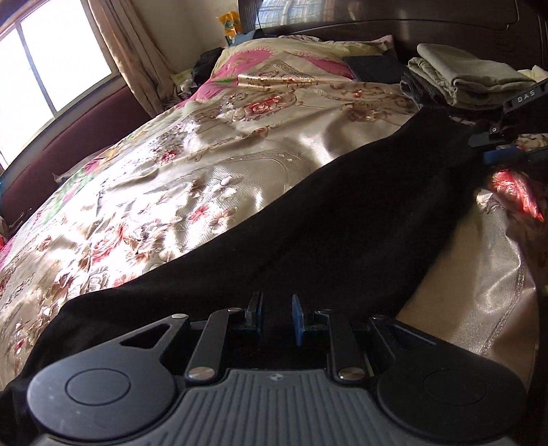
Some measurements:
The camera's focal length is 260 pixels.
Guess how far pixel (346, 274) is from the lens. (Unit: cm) It's roughly 17.0cm from the lens.
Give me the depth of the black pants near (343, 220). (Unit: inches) The depth is 7.7in.
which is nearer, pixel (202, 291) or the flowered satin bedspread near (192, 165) The closer one is pixel (202, 291).
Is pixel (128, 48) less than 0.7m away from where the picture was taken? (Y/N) N
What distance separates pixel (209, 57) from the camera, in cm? Pixel (209, 57) sits about 125.6cm away.
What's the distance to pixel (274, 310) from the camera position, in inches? It's roughly 6.2in from the lens.
